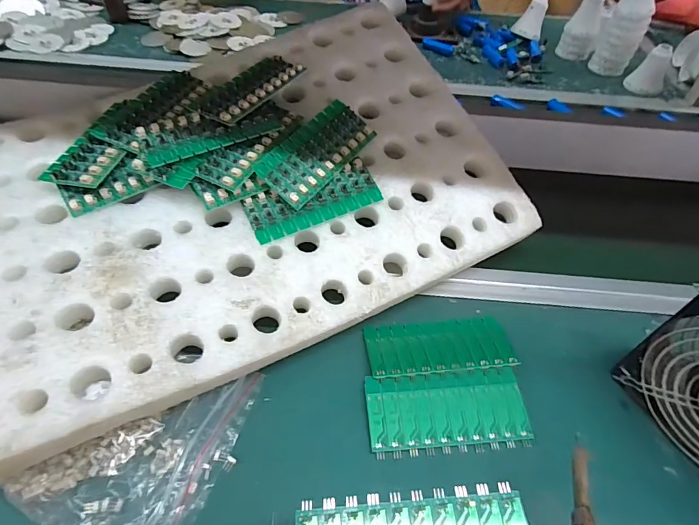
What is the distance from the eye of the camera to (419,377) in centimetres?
36.7

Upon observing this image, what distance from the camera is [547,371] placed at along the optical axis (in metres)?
0.390

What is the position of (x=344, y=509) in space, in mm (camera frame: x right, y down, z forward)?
(-3, 154, 252)

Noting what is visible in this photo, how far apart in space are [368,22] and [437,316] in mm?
392

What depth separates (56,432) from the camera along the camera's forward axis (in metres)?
0.280

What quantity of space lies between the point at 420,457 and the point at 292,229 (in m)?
0.239

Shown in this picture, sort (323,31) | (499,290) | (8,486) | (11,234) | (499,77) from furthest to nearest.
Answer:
1. (499,77)
2. (323,31)
3. (499,290)
4. (11,234)
5. (8,486)

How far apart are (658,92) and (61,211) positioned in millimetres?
987

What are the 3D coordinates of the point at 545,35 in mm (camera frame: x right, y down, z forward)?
(438, -506, 906)

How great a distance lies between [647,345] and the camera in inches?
13.70

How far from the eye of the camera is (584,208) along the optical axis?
0.705m

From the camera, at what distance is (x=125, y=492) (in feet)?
1.001

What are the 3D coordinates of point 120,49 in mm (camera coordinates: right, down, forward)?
(-448, -415, 794)

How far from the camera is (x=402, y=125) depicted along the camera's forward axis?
0.475 m

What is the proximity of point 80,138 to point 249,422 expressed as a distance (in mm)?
339

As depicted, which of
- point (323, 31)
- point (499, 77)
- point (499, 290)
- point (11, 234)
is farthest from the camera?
point (499, 77)

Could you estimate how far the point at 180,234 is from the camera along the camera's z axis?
1.295 feet

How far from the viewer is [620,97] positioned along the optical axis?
79.9cm

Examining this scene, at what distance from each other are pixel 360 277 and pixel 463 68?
613mm

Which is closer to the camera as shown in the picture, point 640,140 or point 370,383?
point 370,383

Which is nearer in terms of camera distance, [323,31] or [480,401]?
[480,401]

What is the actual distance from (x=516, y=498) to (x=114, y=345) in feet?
1.009

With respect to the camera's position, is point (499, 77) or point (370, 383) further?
point (499, 77)
